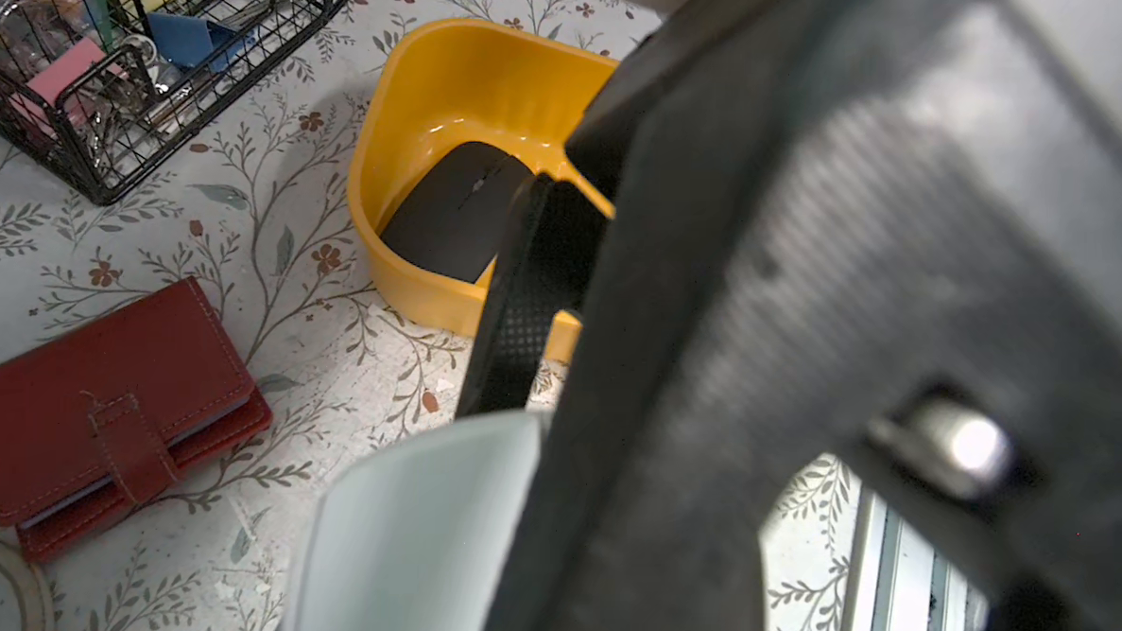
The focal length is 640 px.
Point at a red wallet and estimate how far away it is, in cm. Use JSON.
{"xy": [84, 422], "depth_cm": 26.3}
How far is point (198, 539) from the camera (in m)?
0.27
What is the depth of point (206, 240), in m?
0.33
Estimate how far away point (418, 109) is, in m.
0.37
